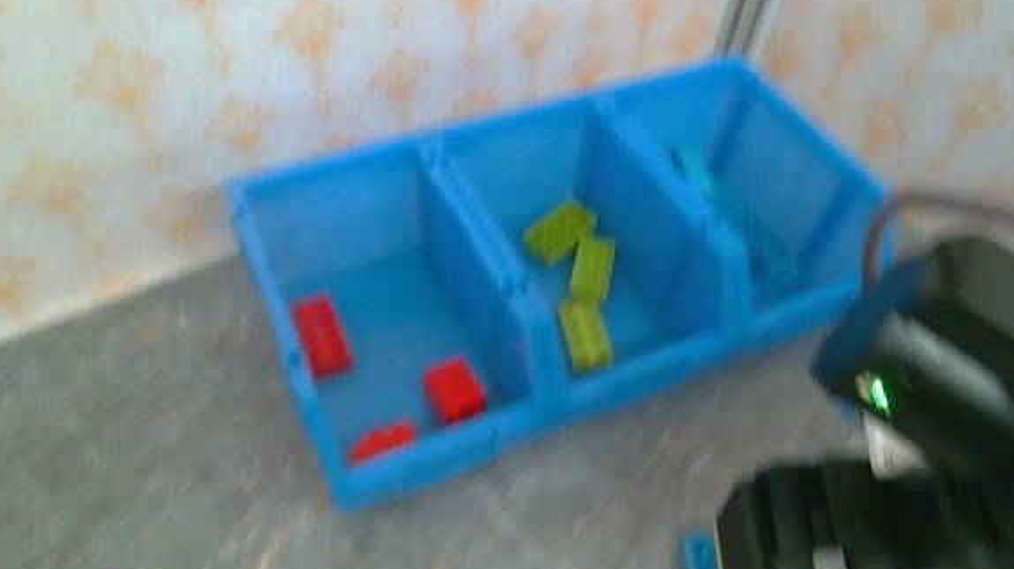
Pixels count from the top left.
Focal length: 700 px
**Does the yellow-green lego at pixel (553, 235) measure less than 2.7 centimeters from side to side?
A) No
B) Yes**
A

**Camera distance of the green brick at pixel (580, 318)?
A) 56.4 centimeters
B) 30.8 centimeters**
A

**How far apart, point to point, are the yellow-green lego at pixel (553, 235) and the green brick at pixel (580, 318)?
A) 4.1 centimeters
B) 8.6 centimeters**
B

